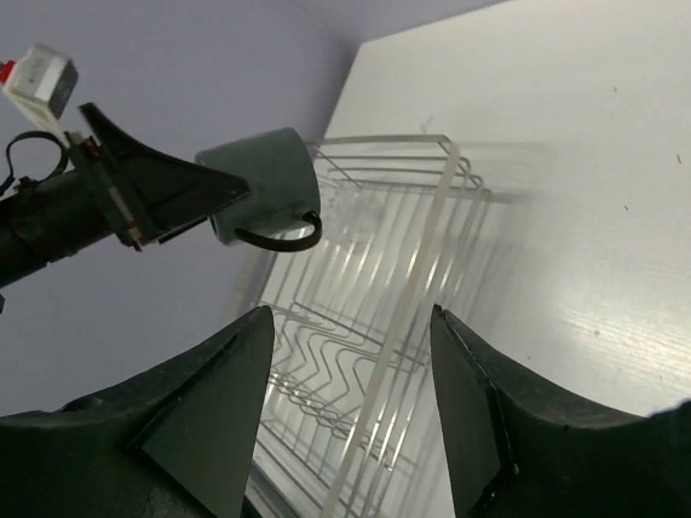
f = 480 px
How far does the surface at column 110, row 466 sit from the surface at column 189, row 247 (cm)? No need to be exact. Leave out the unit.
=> 75
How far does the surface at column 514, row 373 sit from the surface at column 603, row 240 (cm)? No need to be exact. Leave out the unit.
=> 37
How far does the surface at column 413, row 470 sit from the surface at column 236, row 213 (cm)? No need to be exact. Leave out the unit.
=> 31
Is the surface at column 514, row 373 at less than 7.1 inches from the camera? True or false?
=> True.
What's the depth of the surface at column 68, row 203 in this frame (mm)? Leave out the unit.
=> 348
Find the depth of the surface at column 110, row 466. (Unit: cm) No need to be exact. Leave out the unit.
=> 6
